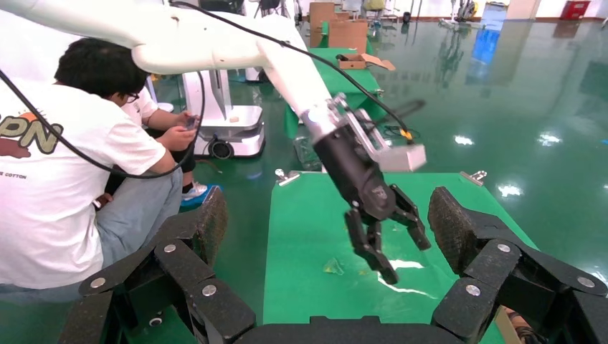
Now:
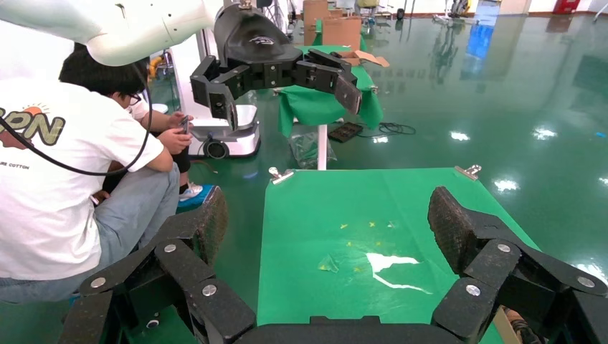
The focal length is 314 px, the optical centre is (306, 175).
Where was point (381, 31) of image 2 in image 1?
[387, 34]
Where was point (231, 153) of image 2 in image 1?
[236, 153]
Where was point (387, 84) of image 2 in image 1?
[392, 87]
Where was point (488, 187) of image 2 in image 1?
[493, 192]
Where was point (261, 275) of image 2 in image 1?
[266, 276]
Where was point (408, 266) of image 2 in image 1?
[413, 270]
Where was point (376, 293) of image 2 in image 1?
[381, 297]
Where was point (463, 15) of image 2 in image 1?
[469, 19]
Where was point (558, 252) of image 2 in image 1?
[562, 259]
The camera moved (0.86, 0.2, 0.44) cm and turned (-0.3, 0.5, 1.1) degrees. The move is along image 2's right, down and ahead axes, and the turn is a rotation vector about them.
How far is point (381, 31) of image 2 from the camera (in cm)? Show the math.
Match in image 1: (387, 34)
Lens distortion: small
Without the rotation = (387, 34) rotated by (0.3, -0.5, -1.1) degrees = (382, 31)
Disparity in x = 382 - 381 = 1 px, too small to triangulate
Depth ≈ 531.7 cm
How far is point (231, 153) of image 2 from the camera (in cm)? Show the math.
Match in image 1: (236, 153)
Lens distortion: small
Without the rotation = (236, 153) rotated by (0.3, -0.5, -1.1) degrees = (233, 153)
Disparity in x = 233 - 231 = 2 px, too small to triangulate
Depth ≈ 229.6 cm
